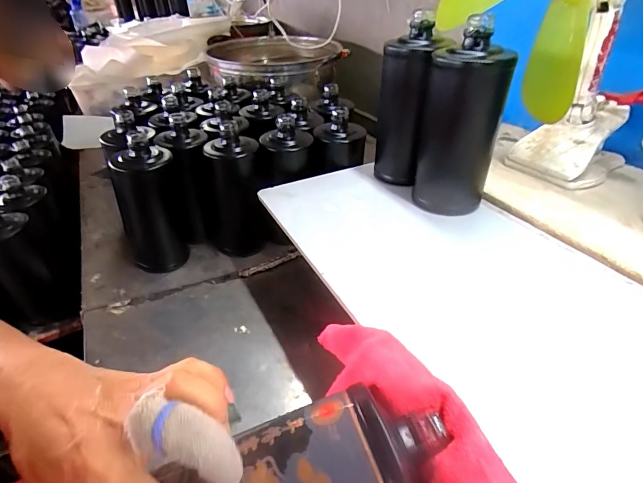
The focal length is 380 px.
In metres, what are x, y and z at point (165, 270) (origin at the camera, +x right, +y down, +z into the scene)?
(-0.233, 0.044, 0.551)

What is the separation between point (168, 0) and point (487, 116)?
186.1 cm

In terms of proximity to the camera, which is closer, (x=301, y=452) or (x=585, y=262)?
(x=301, y=452)

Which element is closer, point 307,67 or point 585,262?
point 585,262

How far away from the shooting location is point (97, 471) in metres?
0.180

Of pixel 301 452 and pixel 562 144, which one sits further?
pixel 562 144

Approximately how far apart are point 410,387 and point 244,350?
24.7 cm

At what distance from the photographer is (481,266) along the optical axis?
17.41 inches

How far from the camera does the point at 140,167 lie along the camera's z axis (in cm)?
46.5

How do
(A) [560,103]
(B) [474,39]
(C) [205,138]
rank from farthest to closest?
(C) [205,138] → (A) [560,103] → (B) [474,39]

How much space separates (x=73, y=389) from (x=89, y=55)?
0.972 meters

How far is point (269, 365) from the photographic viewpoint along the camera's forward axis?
0.424 m

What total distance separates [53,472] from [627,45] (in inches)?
26.26

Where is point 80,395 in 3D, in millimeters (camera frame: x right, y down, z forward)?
(-141, 90, 212)

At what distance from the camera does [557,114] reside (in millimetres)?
439

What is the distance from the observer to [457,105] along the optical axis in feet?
1.345

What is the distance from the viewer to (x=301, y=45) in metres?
0.973

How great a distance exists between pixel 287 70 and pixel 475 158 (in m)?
0.505

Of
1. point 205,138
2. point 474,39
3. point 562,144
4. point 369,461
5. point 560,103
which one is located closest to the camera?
point 369,461

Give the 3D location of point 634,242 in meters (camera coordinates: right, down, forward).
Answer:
(0.306, 0.001, 0.398)

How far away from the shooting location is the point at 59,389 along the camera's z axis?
216 millimetres

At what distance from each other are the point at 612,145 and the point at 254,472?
1.915 ft

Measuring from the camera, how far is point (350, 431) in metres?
0.206
